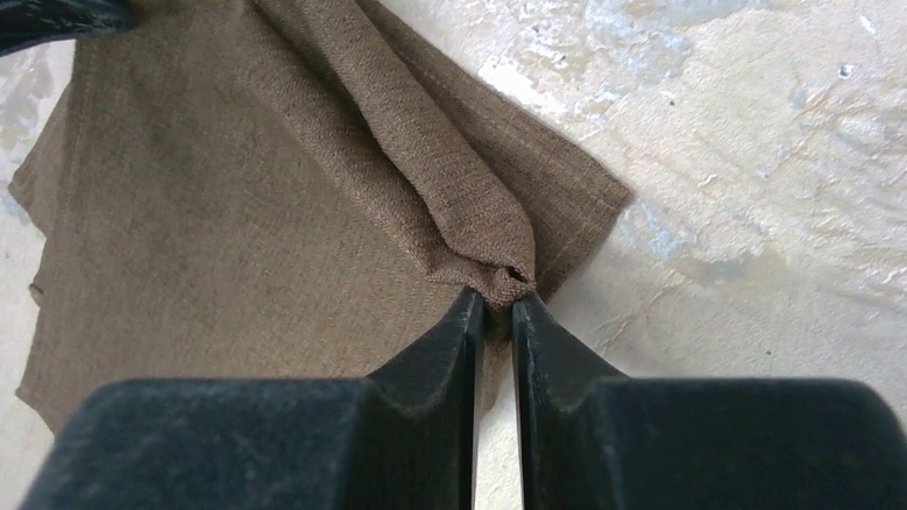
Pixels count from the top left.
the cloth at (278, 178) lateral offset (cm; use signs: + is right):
-9.0
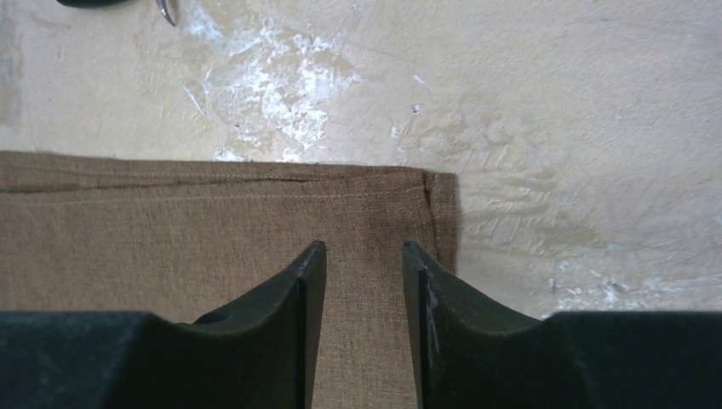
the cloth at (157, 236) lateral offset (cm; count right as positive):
-12.5
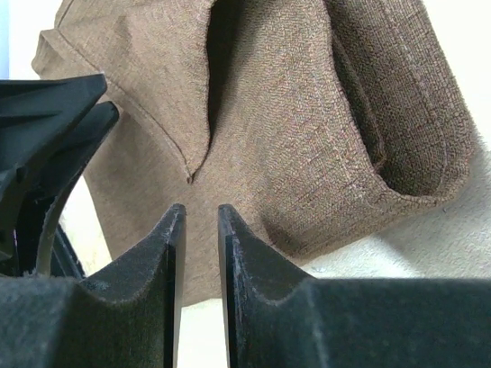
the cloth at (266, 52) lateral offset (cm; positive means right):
+2.5
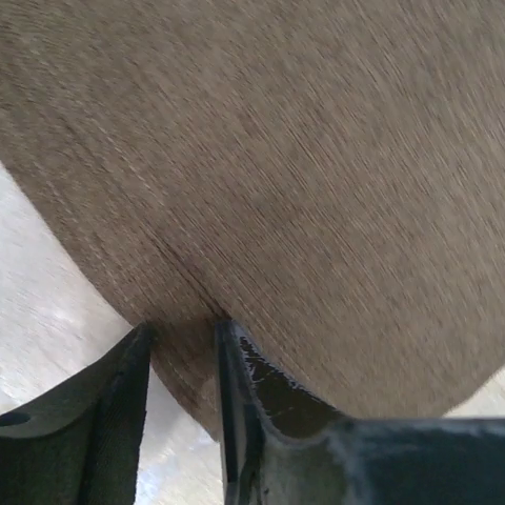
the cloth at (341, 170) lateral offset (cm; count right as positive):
+4.9
